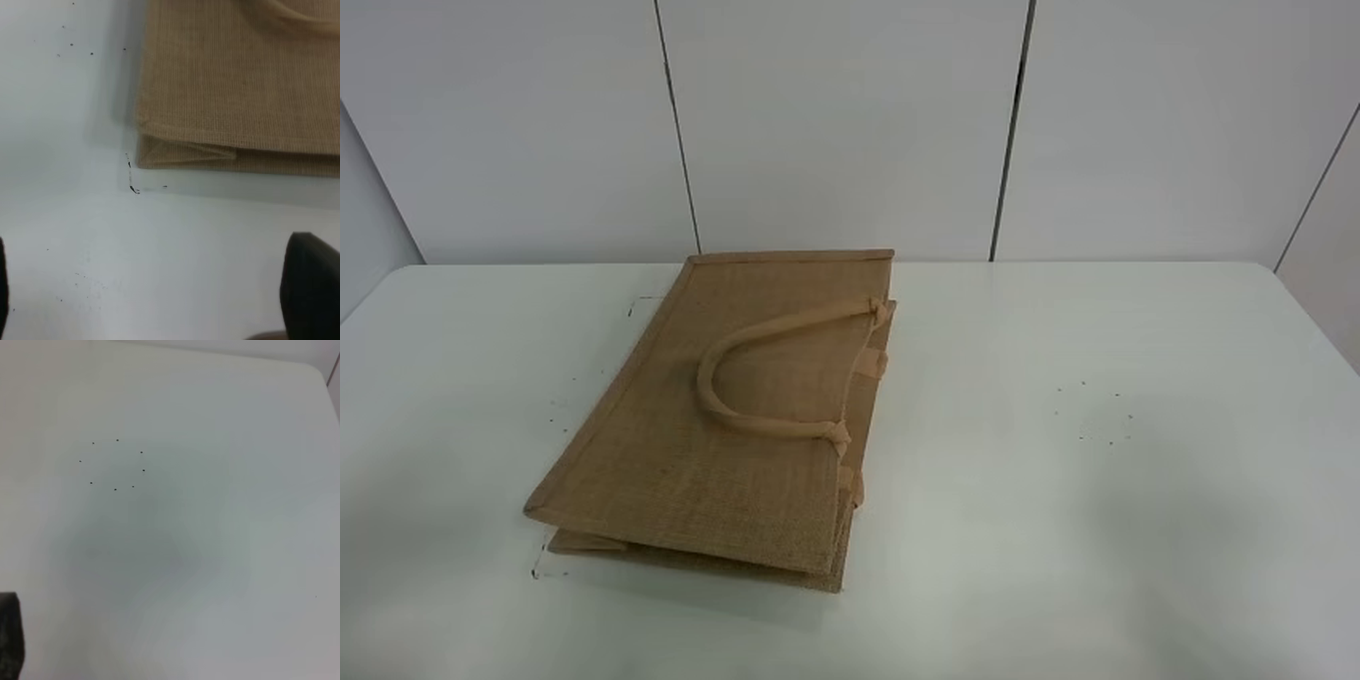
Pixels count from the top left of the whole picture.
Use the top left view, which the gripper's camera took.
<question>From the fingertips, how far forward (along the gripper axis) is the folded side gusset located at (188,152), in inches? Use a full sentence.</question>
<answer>Looking down the gripper's axis, the fingertips are behind the folded side gusset located at (188,152) by 8.6 inches.</answer>
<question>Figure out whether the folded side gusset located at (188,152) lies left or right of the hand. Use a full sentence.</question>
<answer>Measured against the claw, the folded side gusset located at (188,152) lies right.</answer>
